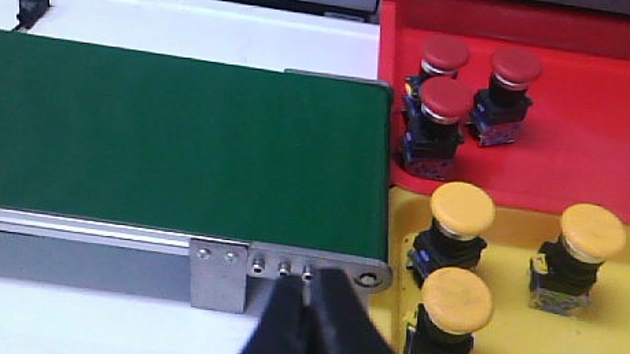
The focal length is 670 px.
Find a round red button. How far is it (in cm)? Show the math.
Pixel: (445, 98)
Endpoints: (420, 100), (472, 100)
Span in pixels = 472 − 420 = 52 px
True span ≈ 3.5 cm
Depth = focal length × true span ÷ span in pixels = 670 × 3.5 ÷ 52 = 45.1 cm
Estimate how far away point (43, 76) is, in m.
0.446
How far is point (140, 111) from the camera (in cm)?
43.4
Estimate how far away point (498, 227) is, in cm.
46.5
